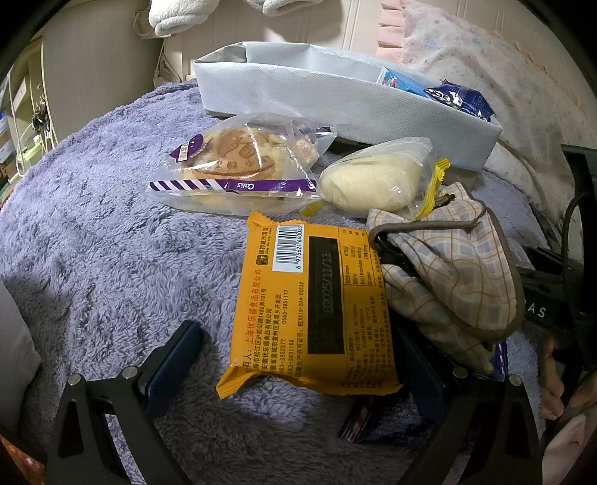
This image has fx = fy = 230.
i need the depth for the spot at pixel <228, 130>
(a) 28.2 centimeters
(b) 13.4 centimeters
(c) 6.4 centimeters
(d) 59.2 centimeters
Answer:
b
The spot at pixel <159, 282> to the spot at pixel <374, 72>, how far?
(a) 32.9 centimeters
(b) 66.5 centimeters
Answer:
a
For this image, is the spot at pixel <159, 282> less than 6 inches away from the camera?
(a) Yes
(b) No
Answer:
a
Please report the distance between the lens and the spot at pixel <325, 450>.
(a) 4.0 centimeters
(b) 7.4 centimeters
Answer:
b
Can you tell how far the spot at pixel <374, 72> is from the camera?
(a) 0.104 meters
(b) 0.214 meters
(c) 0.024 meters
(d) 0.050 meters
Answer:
b
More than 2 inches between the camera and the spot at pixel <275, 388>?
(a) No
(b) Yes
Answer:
b
